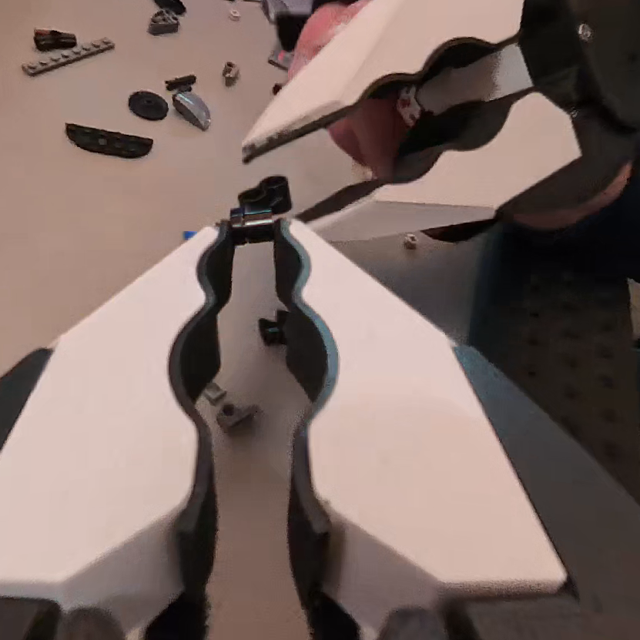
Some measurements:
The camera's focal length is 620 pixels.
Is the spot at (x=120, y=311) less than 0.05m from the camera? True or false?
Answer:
false
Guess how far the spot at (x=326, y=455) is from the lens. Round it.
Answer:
I'd estimate 0.08m.
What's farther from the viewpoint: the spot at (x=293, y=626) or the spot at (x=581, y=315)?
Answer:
The spot at (x=581, y=315) is the more distant one.
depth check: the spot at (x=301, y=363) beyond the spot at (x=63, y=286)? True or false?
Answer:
false
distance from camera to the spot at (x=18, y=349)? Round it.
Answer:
0.24m from the camera.
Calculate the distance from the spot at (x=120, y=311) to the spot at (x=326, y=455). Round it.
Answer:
Close to 0.04m.
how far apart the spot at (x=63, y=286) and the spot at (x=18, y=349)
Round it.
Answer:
I get 0.04m.
